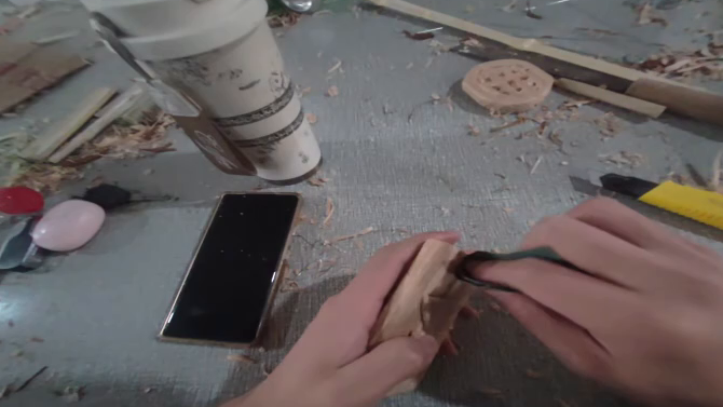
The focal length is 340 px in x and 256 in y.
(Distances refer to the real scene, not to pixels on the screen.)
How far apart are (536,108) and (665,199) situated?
0.533 feet

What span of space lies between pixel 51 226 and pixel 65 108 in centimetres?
25.1

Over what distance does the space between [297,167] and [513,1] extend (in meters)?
0.419

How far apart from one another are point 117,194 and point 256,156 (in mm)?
175

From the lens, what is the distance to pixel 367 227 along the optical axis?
28.2 centimetres

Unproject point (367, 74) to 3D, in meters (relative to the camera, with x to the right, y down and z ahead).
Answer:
(0.008, -0.191, 0.417)

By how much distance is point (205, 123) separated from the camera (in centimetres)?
23.8

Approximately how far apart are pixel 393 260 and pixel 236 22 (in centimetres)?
17.5

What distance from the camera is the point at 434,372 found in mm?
202

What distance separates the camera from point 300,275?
26.3 centimetres

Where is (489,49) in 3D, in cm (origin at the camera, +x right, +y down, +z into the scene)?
(14.7, -22.7, 40.6)

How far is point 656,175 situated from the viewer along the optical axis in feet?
0.889

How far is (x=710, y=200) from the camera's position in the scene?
23.0 centimetres

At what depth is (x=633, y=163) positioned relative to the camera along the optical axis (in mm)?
281

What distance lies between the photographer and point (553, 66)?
35.9 cm

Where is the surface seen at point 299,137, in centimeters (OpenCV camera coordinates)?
(-4.8, -6.6, 28.4)

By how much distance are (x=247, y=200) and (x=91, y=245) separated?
0.513ft

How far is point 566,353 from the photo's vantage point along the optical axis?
0.448ft
